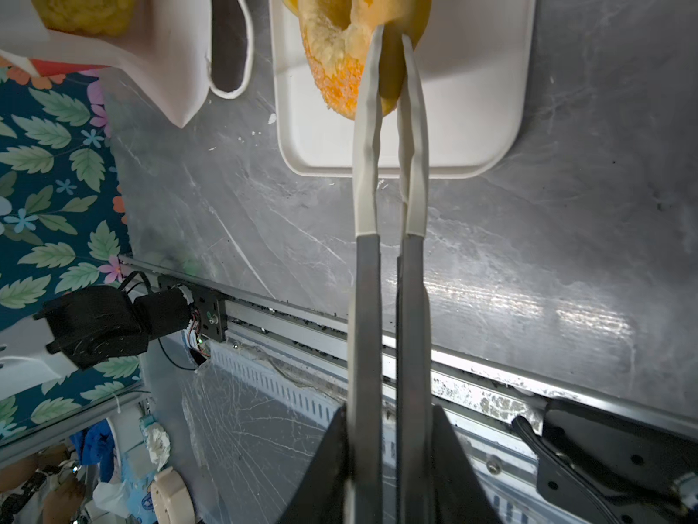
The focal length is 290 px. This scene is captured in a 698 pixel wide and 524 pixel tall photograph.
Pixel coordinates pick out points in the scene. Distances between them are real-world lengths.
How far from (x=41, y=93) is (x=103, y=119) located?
0.083 metres

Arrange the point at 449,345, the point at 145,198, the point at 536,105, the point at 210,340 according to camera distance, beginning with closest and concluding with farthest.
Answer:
the point at 536,105, the point at 449,345, the point at 210,340, the point at 145,198

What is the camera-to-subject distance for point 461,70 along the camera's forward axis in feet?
0.597

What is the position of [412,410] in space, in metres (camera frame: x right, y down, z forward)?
(0.015, 0.032, 0.068)

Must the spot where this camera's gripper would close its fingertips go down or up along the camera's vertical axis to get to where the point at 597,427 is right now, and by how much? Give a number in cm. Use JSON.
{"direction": "down", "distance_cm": 4.7}

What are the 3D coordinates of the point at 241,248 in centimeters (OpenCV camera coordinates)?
(-13.4, -1.7, 40.0)

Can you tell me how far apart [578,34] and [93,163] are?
83.5 cm

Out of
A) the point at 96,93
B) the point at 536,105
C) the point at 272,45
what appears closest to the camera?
the point at 536,105

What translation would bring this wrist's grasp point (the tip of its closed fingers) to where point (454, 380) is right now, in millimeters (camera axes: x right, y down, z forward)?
(74, 42, 135)

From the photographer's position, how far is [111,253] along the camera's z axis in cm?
71.4

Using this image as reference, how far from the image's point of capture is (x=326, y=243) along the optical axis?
0.299 m

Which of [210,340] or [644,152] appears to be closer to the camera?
[644,152]

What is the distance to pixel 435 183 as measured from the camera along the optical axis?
0.212 meters

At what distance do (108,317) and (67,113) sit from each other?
1.552 ft

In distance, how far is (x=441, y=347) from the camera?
0.237m

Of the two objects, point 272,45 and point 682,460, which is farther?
point 272,45

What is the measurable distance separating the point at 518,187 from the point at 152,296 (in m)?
0.498

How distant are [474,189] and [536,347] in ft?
0.362

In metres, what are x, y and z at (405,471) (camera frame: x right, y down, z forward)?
(0.013, 0.044, 0.066)

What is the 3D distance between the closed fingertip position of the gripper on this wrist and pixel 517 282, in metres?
0.143

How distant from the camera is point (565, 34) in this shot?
0.479ft

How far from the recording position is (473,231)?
200 millimetres

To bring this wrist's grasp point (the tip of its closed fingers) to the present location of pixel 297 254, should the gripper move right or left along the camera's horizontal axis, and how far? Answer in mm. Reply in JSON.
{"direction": "left", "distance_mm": 65}

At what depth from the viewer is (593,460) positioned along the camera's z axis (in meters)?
0.164

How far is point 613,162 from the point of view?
0.143 m

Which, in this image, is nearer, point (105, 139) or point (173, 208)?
point (173, 208)

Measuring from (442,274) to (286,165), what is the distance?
0.587 feet
